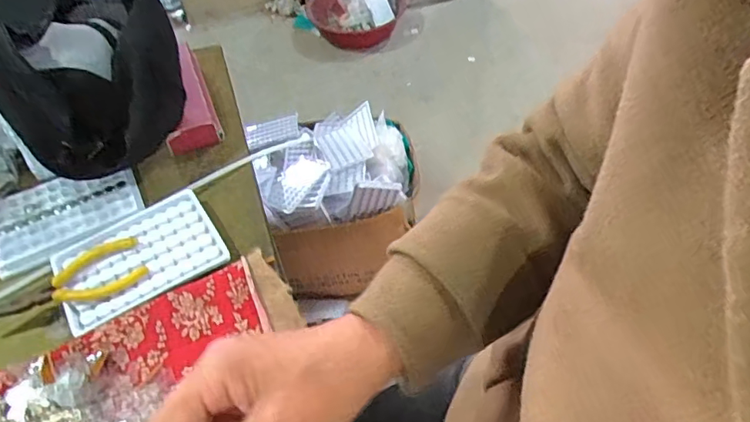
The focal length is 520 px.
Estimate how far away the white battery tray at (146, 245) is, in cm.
44.2
